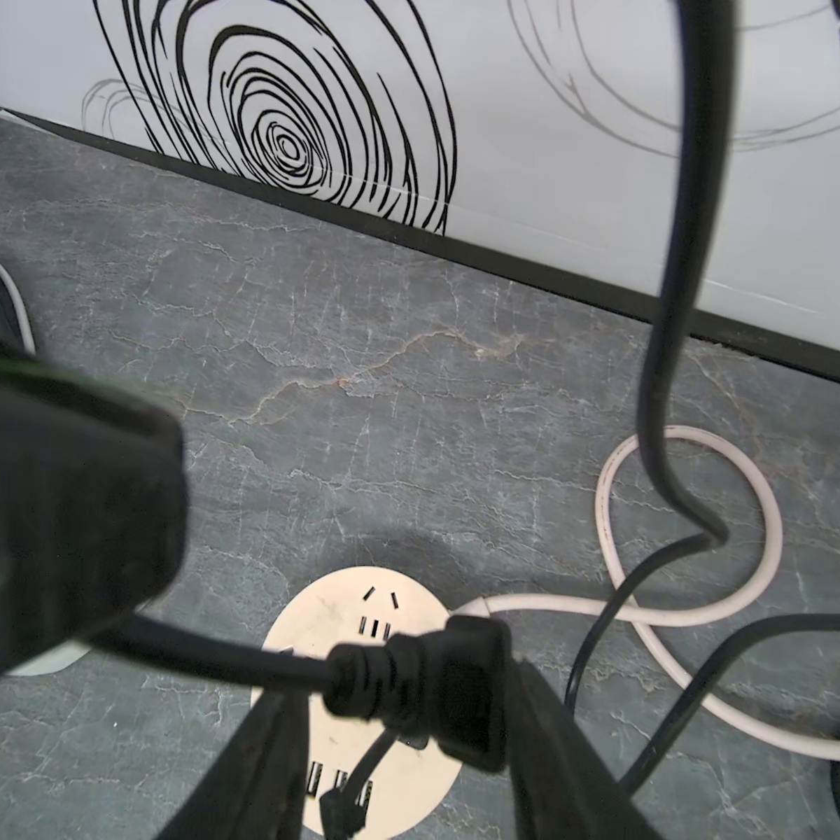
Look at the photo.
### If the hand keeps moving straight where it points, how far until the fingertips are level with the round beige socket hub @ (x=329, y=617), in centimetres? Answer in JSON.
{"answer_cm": 10.8}

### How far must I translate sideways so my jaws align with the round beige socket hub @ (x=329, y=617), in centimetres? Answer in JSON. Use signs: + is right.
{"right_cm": -4.1}

